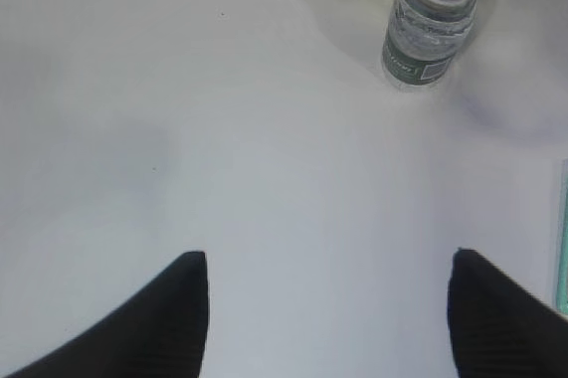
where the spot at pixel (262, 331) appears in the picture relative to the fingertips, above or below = below
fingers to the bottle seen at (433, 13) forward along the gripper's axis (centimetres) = 24.0
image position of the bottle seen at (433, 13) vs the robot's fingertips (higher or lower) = higher
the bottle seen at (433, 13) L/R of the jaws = right
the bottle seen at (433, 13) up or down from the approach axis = up
